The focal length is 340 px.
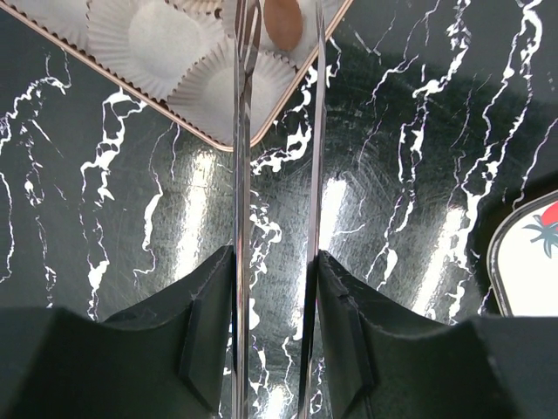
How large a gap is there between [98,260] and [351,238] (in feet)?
0.678

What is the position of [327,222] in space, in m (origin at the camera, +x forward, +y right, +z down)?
(0.272, 0.038, 0.008)

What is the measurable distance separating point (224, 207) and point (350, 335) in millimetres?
198

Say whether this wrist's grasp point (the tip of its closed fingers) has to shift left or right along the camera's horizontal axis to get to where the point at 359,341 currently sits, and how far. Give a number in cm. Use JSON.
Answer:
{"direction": "right", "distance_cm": 1.9}

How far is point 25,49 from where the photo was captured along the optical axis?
0.233 meters

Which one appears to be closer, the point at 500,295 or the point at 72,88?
the point at 72,88

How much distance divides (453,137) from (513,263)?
11.9cm

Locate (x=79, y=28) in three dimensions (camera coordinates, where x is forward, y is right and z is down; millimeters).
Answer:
(200, -119, -109)

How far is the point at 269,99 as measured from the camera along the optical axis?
22.6cm

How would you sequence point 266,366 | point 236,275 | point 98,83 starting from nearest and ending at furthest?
point 236,275 → point 98,83 → point 266,366

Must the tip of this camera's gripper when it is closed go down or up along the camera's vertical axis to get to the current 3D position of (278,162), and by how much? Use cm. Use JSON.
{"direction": "up", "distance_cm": 5.7}

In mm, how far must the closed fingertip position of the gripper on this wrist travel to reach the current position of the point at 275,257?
130

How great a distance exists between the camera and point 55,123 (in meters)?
0.246

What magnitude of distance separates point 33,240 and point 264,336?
0.671 feet

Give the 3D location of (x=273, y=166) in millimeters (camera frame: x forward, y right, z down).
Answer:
(259, -5, -35)

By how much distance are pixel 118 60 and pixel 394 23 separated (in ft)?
0.618

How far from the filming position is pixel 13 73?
9.31 inches

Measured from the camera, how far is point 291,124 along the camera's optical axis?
0.251 m

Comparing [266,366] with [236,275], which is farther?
[266,366]

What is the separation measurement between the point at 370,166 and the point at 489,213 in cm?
10.8

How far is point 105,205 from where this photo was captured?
26.3 cm

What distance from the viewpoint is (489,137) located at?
0.847 feet

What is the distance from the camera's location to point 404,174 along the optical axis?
0.865 feet

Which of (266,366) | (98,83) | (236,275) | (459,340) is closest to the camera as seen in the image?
(459,340)

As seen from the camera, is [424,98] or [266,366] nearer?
[424,98]

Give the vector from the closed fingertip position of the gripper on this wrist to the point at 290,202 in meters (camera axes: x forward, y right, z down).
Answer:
(0.117, 0.010, -0.028)

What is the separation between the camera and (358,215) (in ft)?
0.890
